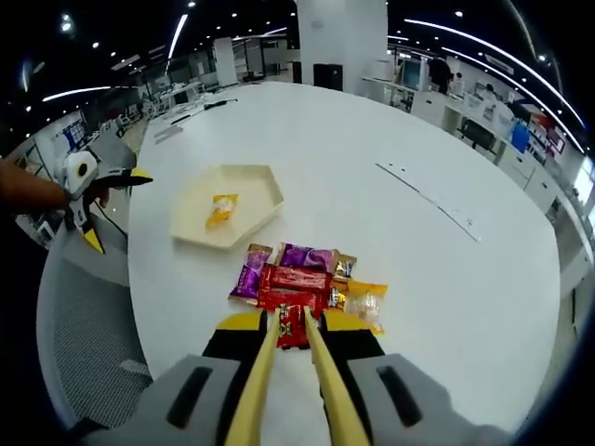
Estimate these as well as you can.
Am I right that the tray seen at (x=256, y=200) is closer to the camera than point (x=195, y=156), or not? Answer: Yes
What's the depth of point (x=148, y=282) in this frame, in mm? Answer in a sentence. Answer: The camera is separated from point (x=148, y=282) by 249 millimetres.
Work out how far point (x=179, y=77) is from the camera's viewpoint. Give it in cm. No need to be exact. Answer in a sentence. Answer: Point (x=179, y=77) sits 378 centimetres from the camera.
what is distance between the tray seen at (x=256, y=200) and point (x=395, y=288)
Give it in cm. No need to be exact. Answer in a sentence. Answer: In the real scene, the tray seen at (x=256, y=200) and point (x=395, y=288) are separated by 27 centimetres, point to point.
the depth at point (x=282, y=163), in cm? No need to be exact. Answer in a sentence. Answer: The range from the camera to point (x=282, y=163) is 43 centimetres.
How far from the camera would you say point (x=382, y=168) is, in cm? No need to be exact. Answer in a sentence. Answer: From the viewpoint of this photo, point (x=382, y=168) is 41 centimetres away.
